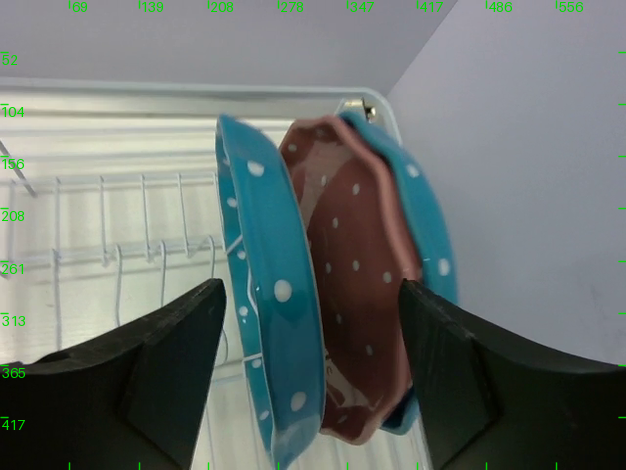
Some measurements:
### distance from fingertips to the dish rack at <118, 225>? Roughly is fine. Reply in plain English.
Distance is 232 mm.

